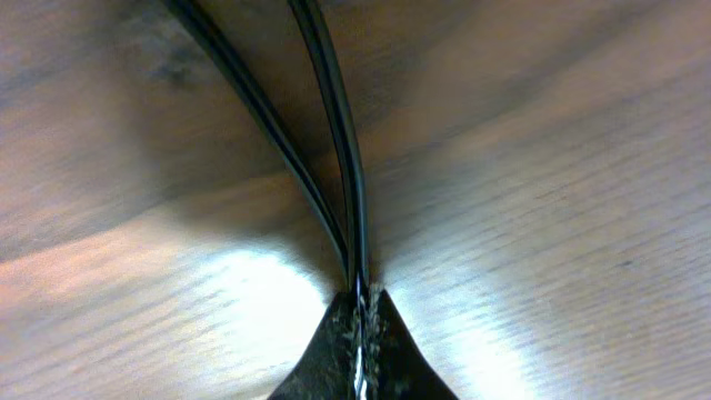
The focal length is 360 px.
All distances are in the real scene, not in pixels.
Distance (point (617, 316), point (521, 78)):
8.7 centimeters
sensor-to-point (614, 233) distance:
9.5 centimeters
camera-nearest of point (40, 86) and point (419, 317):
point (40, 86)
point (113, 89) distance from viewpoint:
6.7 centimeters
